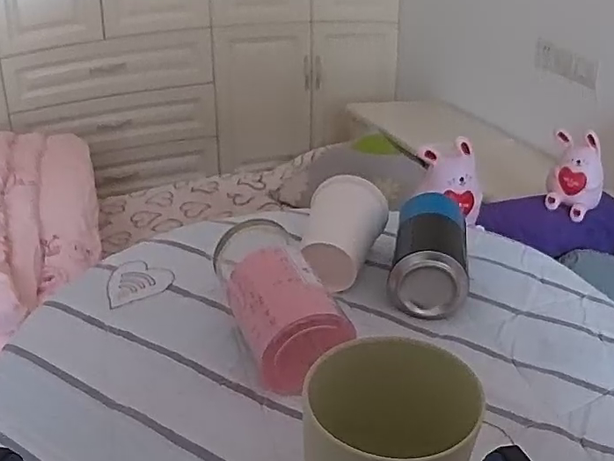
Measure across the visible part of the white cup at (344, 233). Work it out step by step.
True size ~ 5.9 cm
Opposite edges: (310, 214), (371, 248)
Apparent size = sqrt((371 - 310)**2 + (248 - 214)**2) = 70 px
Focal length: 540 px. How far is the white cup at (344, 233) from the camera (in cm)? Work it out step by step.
Depth = focal length * true size / apparent size = 540 * 5.9 / 70 = 45.5 cm
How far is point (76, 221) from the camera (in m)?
1.118
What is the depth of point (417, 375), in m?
0.247
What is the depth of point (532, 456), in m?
0.296
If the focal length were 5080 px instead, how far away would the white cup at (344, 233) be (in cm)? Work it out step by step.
Depth = focal length * true size / apparent size = 5080 * 5.9 / 70 = 428.2 cm
